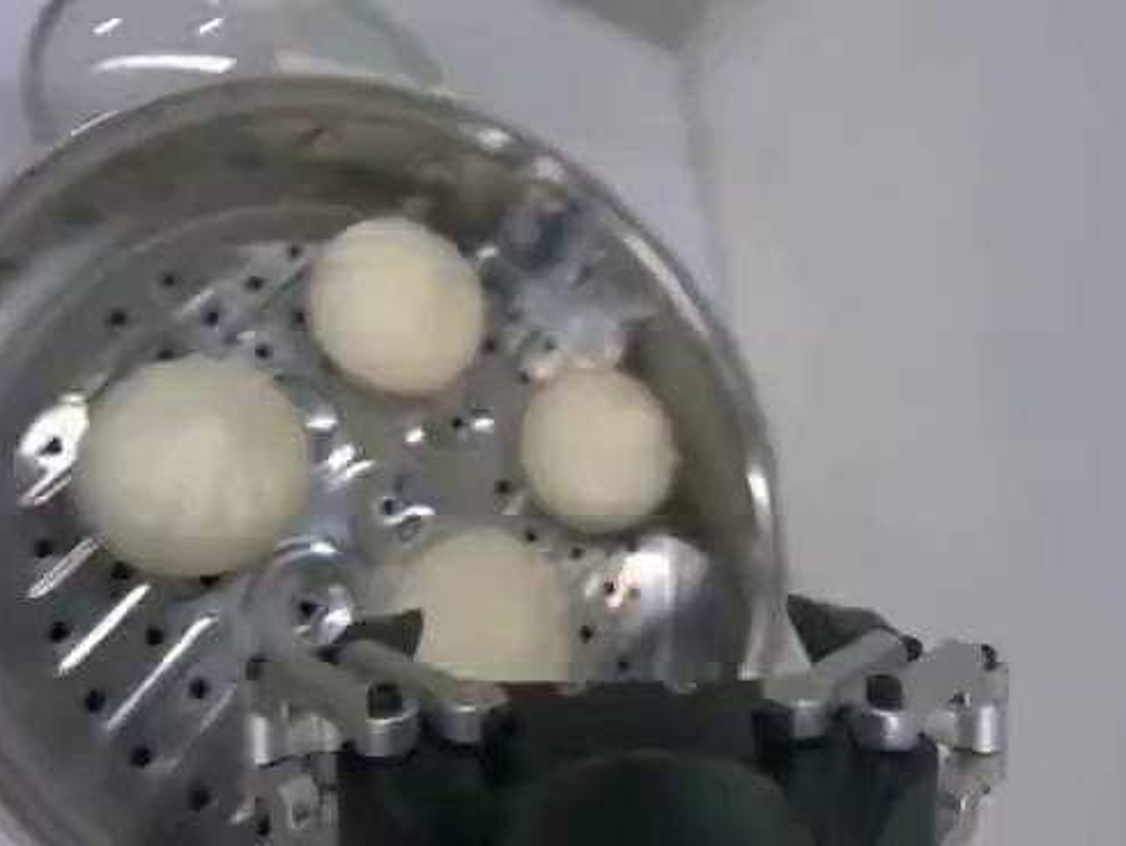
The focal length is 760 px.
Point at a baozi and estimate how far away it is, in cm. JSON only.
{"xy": [396, 304], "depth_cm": 30.2}
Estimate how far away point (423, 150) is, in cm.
32.2
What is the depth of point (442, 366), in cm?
32.1
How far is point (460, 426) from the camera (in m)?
0.34
